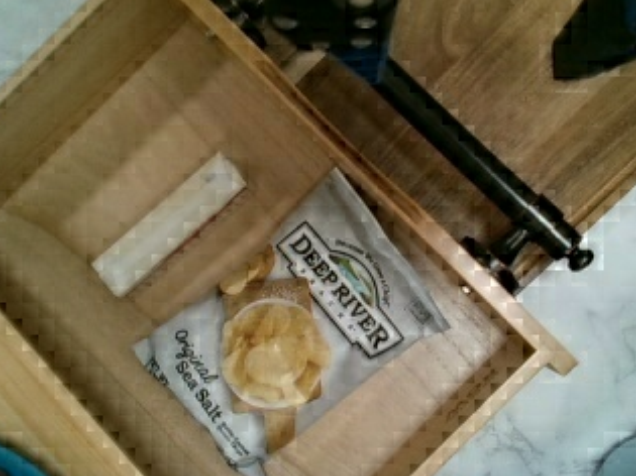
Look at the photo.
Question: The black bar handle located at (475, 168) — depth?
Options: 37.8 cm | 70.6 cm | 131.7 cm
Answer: 37.8 cm

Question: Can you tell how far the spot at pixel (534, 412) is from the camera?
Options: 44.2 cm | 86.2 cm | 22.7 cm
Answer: 44.2 cm

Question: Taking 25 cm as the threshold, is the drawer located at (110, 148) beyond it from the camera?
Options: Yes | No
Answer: Yes

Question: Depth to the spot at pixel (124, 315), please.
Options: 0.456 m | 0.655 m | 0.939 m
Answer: 0.456 m

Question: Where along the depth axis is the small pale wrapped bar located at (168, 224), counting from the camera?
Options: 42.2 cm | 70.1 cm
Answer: 42.2 cm

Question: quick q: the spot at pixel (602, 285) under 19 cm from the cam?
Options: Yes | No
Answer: No

